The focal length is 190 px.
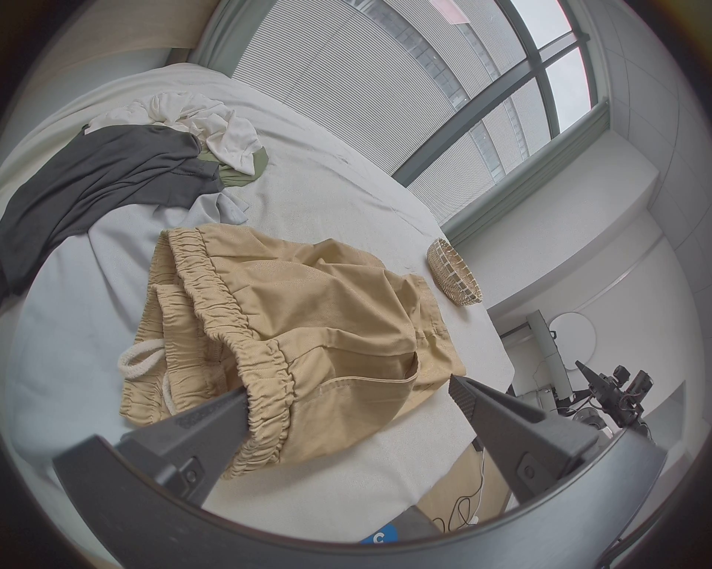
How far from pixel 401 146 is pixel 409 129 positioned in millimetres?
142

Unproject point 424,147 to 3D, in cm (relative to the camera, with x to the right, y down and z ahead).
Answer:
(53.1, -104.3, 122.3)

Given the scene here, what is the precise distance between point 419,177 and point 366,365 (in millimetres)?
1617

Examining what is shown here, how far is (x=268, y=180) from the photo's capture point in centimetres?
32.2

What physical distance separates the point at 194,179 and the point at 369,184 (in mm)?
650

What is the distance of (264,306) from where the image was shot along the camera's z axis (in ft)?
0.414

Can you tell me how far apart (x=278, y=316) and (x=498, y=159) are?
81.04 inches

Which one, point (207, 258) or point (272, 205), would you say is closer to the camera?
point (207, 258)

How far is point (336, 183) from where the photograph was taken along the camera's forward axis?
1.655ft

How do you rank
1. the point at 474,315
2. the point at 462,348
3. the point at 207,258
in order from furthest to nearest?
1. the point at 474,315
2. the point at 462,348
3. the point at 207,258

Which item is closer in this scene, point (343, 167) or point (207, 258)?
point (207, 258)

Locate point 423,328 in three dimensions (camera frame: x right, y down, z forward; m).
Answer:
(0.122, 0.077, 0.325)

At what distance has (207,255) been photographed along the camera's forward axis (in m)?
0.133

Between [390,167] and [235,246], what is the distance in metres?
1.541

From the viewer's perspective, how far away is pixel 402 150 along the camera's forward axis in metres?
1.248

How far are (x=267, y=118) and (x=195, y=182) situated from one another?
1.679 feet

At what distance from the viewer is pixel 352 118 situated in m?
0.994

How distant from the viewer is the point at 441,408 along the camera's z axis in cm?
29.4

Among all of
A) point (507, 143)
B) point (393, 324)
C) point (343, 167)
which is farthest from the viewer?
point (507, 143)

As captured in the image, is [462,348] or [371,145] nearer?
[462,348]

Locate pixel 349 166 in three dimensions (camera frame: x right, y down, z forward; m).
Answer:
(-0.022, -0.464, 0.683)

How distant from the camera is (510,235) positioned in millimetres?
1596

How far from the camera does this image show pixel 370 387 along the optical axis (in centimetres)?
13.3
